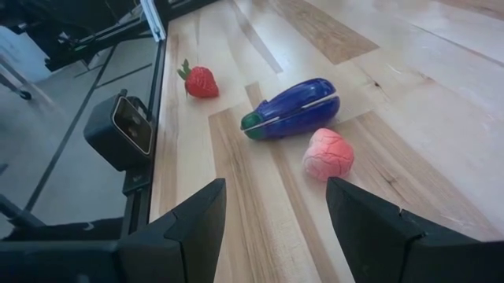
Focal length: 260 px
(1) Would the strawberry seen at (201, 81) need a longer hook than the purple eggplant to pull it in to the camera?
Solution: Yes.
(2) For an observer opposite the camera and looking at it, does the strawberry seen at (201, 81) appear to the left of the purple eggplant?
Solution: No.
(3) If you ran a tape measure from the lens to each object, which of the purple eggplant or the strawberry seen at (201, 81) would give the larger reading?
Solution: The strawberry.
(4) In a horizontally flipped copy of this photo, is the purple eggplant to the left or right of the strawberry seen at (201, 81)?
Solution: Left.
